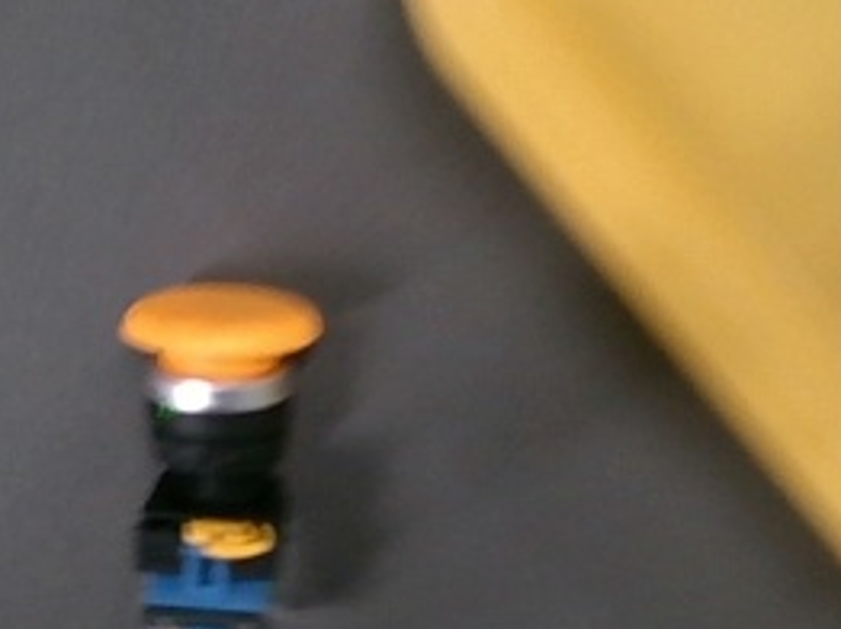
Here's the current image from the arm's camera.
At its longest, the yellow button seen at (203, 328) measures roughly 40mm.
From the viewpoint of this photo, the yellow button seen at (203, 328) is 240mm away.
